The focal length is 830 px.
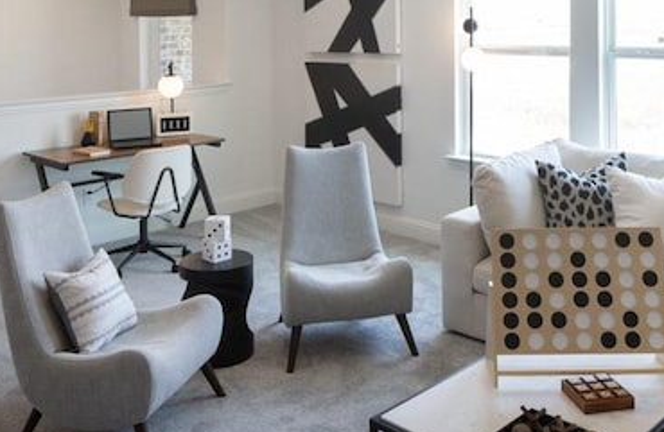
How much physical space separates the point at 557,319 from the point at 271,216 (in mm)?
4281

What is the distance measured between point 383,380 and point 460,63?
2.65 m

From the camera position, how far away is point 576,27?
482 cm

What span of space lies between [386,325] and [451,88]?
202 cm

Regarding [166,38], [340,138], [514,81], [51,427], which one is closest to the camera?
[51,427]

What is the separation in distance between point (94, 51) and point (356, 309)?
5004 mm

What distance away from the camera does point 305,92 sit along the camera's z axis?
6.51 meters

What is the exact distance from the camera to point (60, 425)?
290cm

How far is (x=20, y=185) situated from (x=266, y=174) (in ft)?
7.01

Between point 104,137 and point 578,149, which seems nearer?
point 578,149

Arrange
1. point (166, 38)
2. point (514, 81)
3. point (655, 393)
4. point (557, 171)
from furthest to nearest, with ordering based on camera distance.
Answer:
point (166, 38) → point (514, 81) → point (557, 171) → point (655, 393)

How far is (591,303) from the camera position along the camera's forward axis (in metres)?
2.49

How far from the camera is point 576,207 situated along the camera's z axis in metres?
3.82

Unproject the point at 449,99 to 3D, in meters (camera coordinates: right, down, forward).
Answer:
(0.80, -0.79, 5.55)

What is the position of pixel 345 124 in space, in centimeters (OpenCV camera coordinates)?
(10, -69, 620)

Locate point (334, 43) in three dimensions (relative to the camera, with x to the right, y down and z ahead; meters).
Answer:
(0.02, -1.30, 6.19)

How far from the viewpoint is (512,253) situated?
2524mm

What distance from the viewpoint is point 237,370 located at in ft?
12.2

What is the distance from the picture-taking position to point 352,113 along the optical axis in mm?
6147

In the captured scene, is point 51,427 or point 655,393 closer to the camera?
point 655,393

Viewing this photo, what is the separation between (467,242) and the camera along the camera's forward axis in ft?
12.9

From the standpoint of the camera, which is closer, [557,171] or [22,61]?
[557,171]

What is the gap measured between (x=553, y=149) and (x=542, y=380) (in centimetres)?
206
